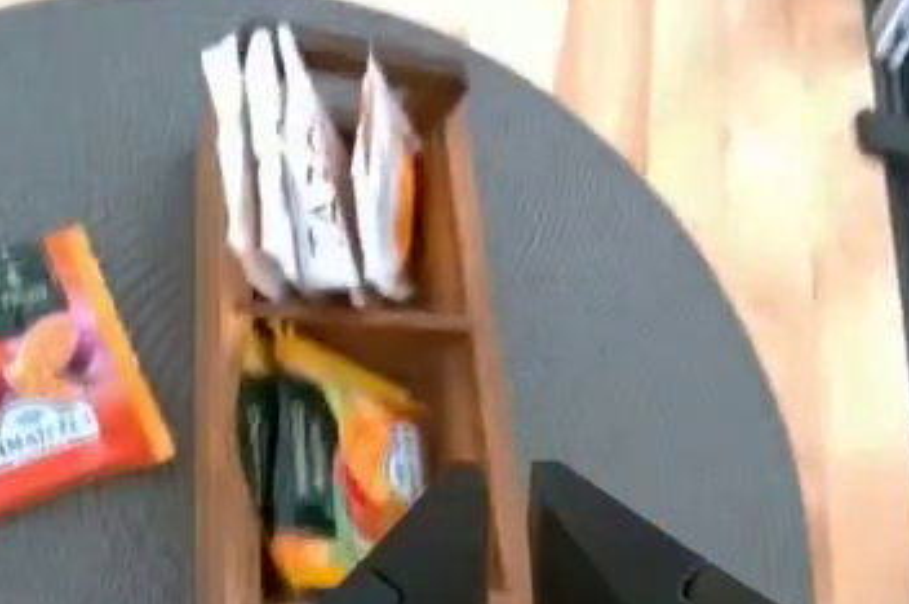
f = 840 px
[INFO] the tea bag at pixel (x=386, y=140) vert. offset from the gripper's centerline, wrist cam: up by 0.033 m
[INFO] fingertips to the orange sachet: 0.172 m
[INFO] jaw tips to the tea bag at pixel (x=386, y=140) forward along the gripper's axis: 0.142 m
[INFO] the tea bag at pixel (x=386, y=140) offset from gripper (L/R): left by 0.024 m
